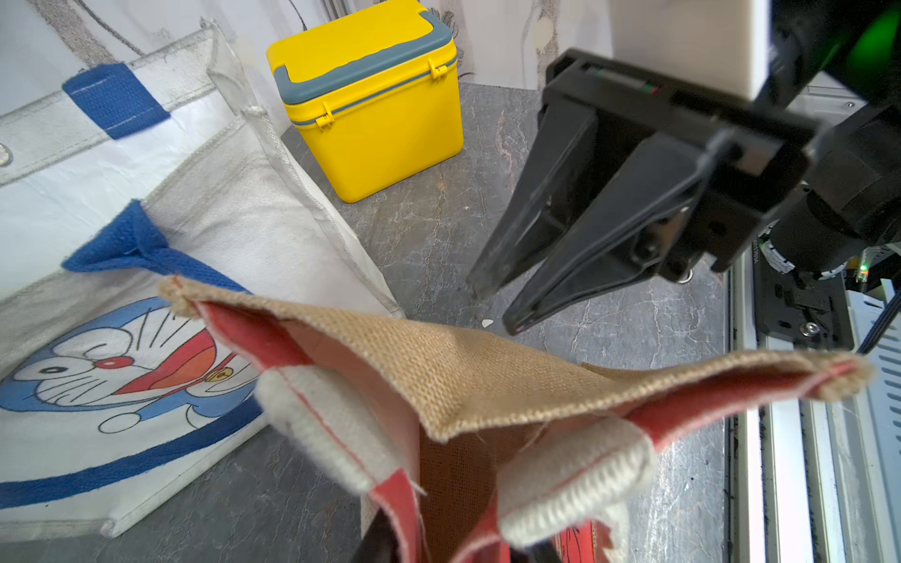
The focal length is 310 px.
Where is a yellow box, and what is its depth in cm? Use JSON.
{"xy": [364, 73], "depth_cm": 33.2}
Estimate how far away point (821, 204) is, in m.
0.278
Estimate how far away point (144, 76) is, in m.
0.187
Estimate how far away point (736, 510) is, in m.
0.241
